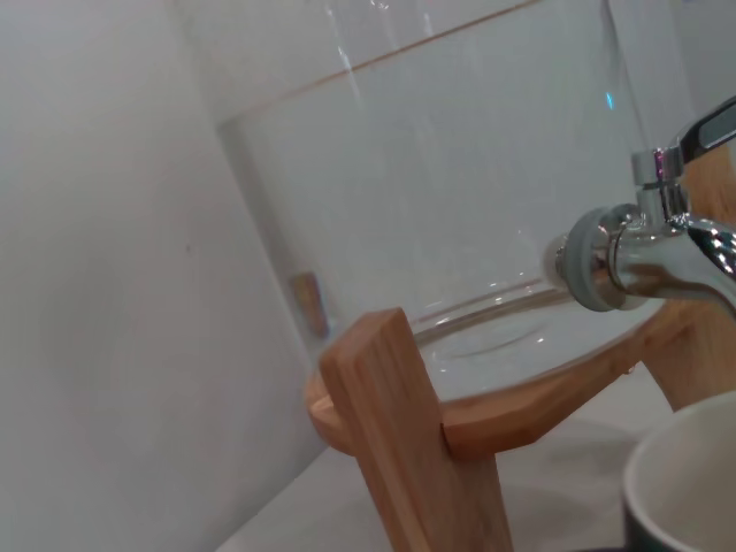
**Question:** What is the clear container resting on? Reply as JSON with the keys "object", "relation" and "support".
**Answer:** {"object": "clear container", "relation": "on", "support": "wooden stand"}

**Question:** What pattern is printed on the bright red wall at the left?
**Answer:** The wall is plain and whitish-grey, not red.

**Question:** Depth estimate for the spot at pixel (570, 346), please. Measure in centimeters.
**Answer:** Approximately 23.9 centimetres

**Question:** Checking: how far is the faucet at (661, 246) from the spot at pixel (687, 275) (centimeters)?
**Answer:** Approximately 1.1 centimetres

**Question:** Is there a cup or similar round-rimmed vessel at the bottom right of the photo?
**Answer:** Yes, part of one is visible in the bottom right corner.

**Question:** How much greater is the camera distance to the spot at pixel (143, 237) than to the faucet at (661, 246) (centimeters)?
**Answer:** Approximately 19.4 centimetres

